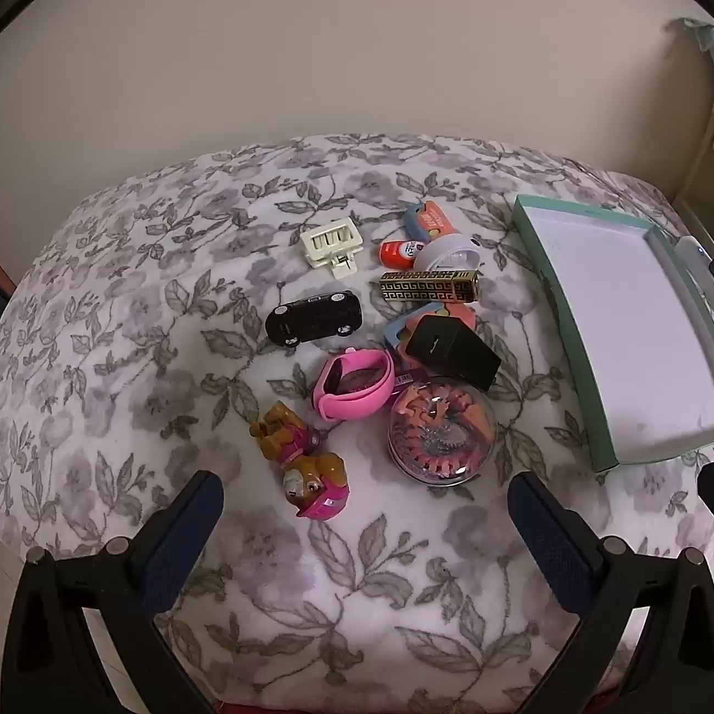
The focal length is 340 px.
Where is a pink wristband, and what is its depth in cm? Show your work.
Pixel: (335, 407)
Edge pixels: (316, 384), (393, 384)
Apparent span = 393 - 316 = 77 px
Real span ≈ 4.9 cm
Depth = focal length · real span / apparent span = 340 · 4.9 / 77 = 21.6 cm
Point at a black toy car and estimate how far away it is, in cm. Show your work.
Pixel: (323, 316)
Edge pixels: (265, 329), (360, 310)
Apparent span = √((360 - 265)² + (329 - 310)²) = 97 px
Real span ≈ 7.4 cm
Depth = focal length · real span / apparent span = 340 · 7.4 / 97 = 25.9 cm
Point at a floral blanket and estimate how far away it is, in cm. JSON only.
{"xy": [128, 370], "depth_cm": 26.7}
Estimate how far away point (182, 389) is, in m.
0.254
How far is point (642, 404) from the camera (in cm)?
21.5
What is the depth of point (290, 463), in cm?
19.0
